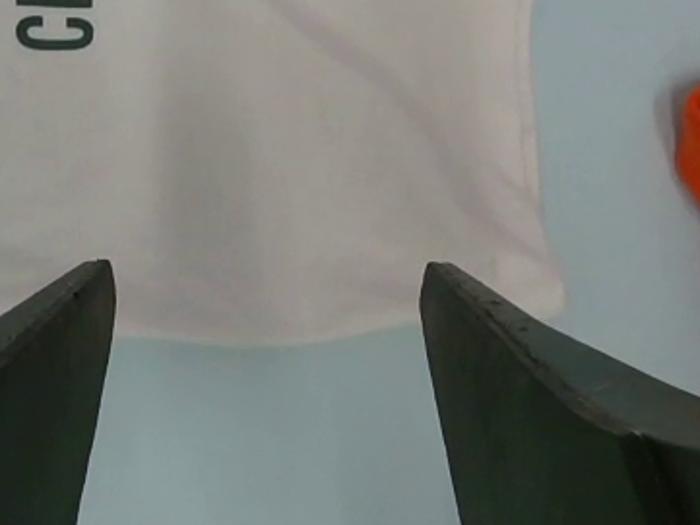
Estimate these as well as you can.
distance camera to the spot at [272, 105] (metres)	0.264
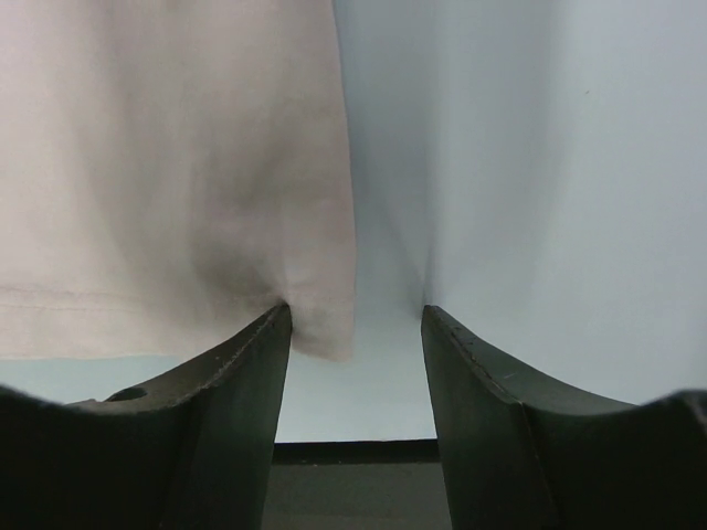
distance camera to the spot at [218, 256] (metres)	0.146
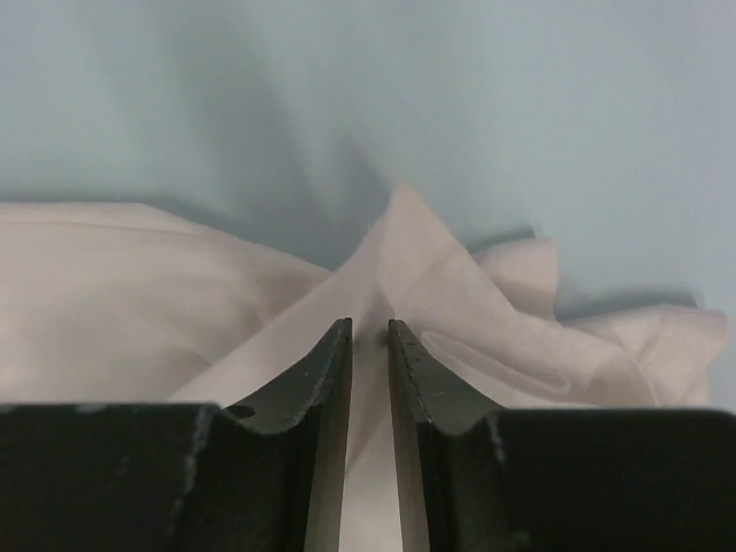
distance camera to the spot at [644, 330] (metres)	0.198
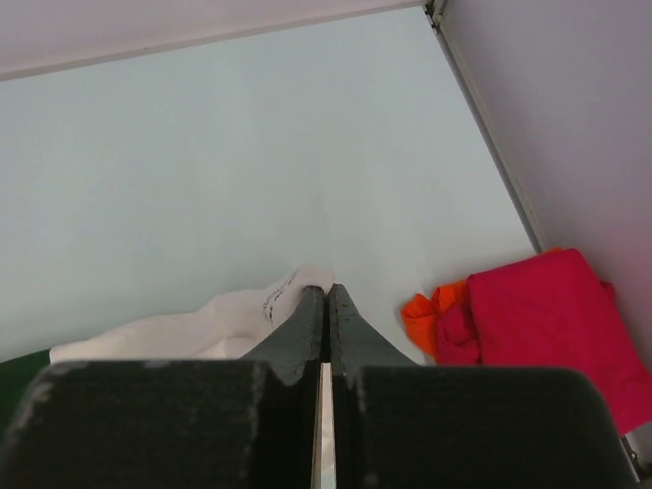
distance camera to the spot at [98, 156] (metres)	0.517
